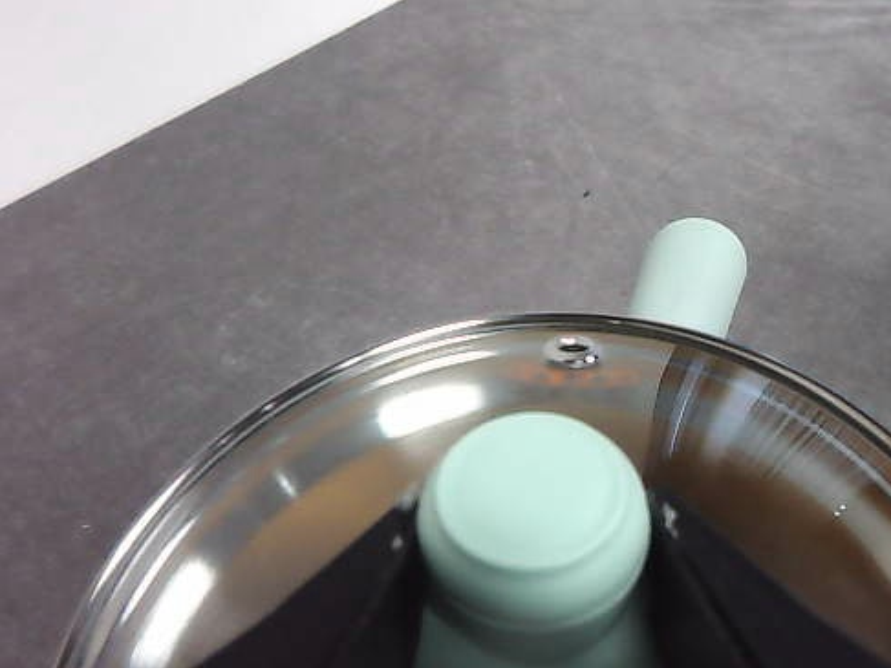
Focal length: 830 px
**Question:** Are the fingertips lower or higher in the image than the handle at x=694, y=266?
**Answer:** lower

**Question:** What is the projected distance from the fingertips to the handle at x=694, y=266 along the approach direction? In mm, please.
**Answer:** 121 millimetres

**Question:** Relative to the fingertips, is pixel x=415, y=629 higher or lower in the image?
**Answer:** lower

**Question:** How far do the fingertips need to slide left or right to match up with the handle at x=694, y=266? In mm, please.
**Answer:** 43 millimetres to the right

